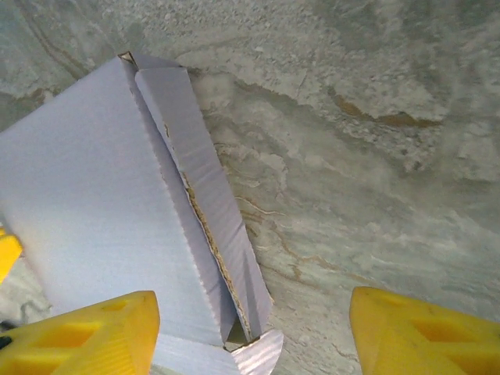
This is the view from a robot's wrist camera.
<question>Tell me if the paper box at (119, 203) is further right than the fingers. (yes/no)</question>
<answer>no</answer>
<question>How far forward until the jaws are level with the paper box at (119, 203)? Round it. Spell it out.</question>
<answer>six centimetres</answer>
